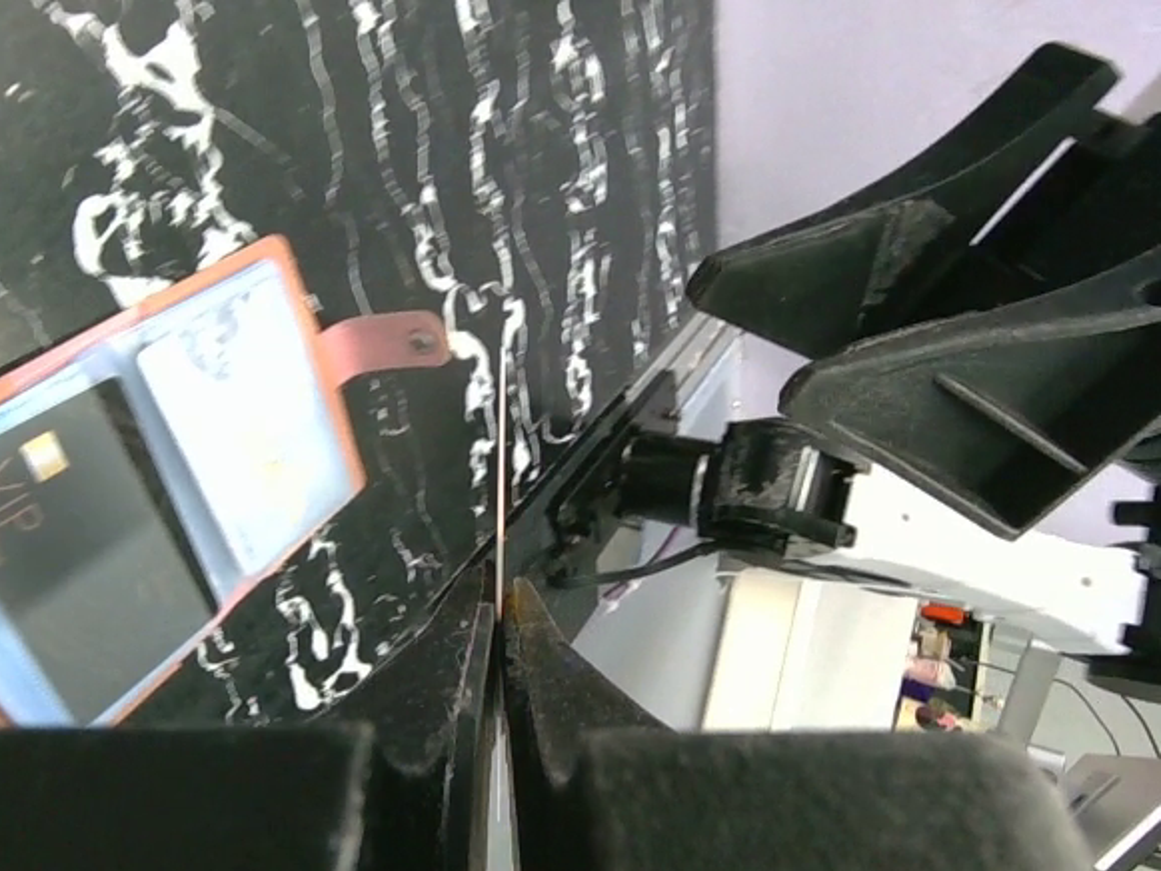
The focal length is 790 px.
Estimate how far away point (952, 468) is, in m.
0.201
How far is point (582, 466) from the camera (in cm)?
50.2
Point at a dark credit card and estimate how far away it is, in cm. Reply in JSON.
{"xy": [62, 510], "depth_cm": 20.3}
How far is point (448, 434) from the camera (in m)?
0.369
